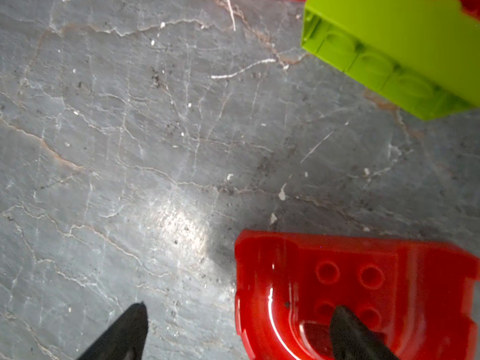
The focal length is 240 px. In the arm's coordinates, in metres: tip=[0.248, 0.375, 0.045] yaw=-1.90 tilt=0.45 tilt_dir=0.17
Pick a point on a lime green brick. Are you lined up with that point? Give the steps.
Lime green brick: at (434, 58)
Spot straight below the gripper: (243, 296)
Error right in the picture ≈ 0.064 m
Error up in the picture ≈ 0.088 m
Picture right, in the arm's axes = (cos(yaw), sin(yaw)) = (cos(-1.90), sin(-1.90)) = (-0.323, -0.946)
Picture up, in the arm's axes = (-sin(yaw), cos(yaw)) = (0.946, -0.323)
Move = error right × picture right + error up × picture up = 0.064 × (-0.323, -0.946) + 0.088 × (0.946, -0.323) = (0.063, -0.089) m
Target = tip + move = (0.248, 0.375) + (0.063, -0.089) = (0.311, 0.286) m
Distance to move = √(0.063² + (-0.089)²) = 0.109 m
Lined up (within 0.02 m)? 0.109 ≥ 0.02, so no
